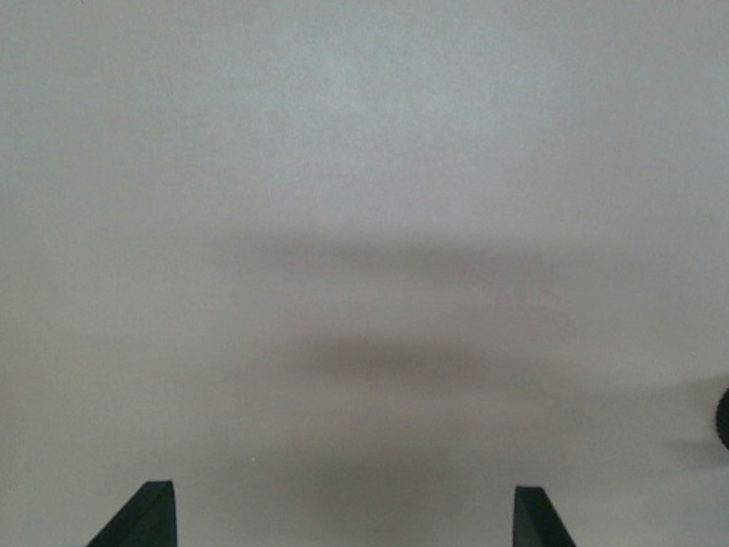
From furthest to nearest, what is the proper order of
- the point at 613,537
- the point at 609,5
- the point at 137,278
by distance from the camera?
the point at 613,537 → the point at 137,278 → the point at 609,5

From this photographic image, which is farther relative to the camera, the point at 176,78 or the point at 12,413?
the point at 12,413

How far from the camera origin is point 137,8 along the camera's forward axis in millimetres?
470

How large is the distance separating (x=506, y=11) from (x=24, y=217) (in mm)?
440

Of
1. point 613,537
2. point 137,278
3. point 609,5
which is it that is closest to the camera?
point 609,5

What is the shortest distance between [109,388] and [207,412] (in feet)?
0.301

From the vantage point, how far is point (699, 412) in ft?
1.712

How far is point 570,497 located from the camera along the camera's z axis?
541mm

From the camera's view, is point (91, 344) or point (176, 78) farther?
point (91, 344)

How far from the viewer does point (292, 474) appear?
1.785ft

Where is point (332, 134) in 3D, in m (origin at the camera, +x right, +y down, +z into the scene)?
(-0.026, -0.116, 0.484)

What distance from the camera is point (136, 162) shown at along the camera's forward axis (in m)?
0.493

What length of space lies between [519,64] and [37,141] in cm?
40.6

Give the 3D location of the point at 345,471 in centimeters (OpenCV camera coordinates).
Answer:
(-1.7, 18.8, 54.2)

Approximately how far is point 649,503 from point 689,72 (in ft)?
1.306

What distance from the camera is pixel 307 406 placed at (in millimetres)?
530

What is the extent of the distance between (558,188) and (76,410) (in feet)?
1.572

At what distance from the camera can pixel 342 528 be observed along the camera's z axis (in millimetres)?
554

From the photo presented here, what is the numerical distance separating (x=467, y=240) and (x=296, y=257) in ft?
0.489

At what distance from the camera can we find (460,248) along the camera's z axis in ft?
1.636

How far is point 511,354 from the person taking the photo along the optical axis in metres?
0.516

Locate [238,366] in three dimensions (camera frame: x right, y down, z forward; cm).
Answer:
(-11.4, 8.4, 52.5)
